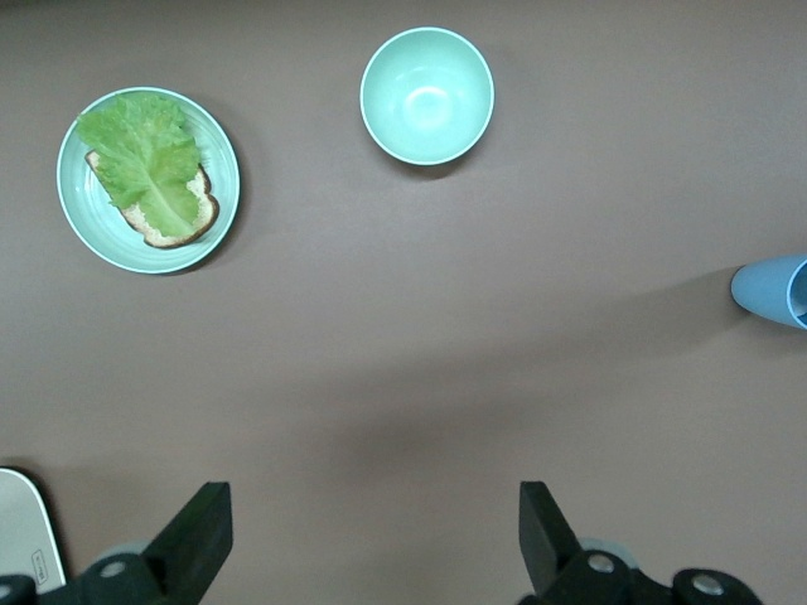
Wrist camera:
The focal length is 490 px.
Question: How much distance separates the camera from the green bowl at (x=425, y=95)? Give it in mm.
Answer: About 537 millimeters.

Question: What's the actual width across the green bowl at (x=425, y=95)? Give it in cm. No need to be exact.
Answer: About 14 centimeters.

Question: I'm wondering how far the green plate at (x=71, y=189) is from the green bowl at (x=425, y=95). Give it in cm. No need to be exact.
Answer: About 41 centimeters.

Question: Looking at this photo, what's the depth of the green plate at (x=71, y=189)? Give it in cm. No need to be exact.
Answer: About 54 centimeters.

